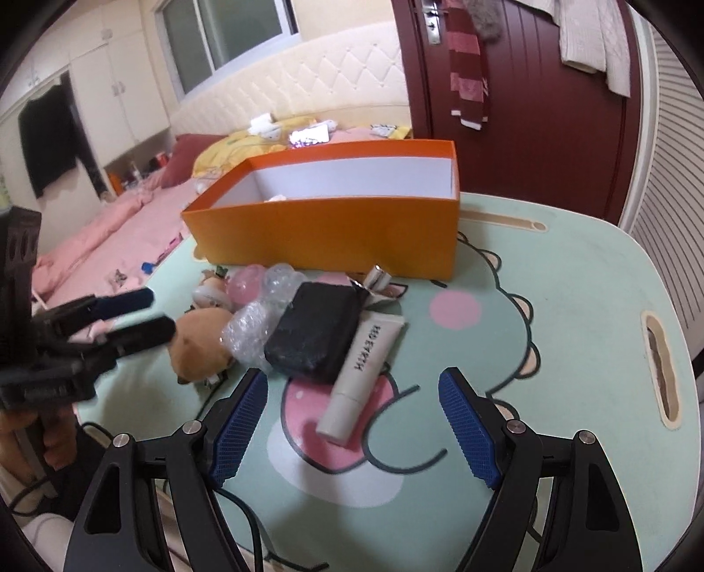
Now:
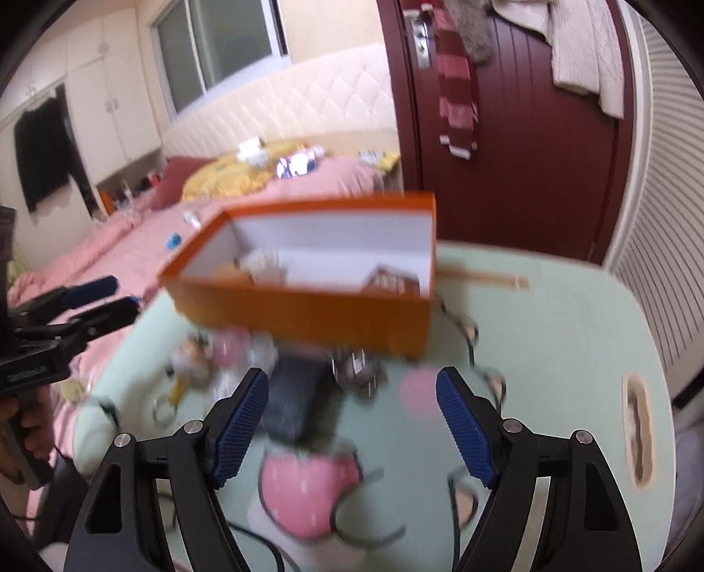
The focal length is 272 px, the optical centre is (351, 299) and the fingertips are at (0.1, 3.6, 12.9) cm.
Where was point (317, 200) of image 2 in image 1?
[338, 146]
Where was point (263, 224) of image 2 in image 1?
[285, 171]
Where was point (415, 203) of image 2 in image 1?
[435, 147]
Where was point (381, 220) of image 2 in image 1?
[402, 162]
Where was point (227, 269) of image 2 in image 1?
[251, 202]
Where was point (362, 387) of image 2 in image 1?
[390, 305]
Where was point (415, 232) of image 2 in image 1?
[436, 171]
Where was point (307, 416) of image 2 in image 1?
[331, 342]
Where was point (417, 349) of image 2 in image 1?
[443, 273]
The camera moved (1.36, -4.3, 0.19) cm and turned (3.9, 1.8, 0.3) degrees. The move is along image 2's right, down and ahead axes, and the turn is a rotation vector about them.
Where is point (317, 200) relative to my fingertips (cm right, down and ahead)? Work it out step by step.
Match in image 1: (338, 146)
Lens distortion: too large to triangulate
Estimated depth ≈ 26.0 cm
Right of the camera ≈ -3.5 cm
Down from the camera ≈ -10.0 cm
Offset = (right, down, depth) − fingertips = (-3.5, -10.0, 26.0) − (0.1, 3.6, 12.9) = (-3.6, -13.6, 13.1) cm
Is that point where the fingertips would close? no
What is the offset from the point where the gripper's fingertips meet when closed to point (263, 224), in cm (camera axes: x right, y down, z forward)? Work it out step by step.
Match in image 1: (285, 171)
Lens distortion: too large to triangulate
Estimated depth ≈ 29.6 cm
Right of the camera ≈ -10.3 cm
Down from the camera ≈ -8.7 cm
Offset = (right, down, depth) − fingertips = (-10.3, -8.7, 29.6) − (0.1, 3.6, 12.9) = (-10.4, -12.3, 16.7) cm
Is that point where the fingertips would close? no
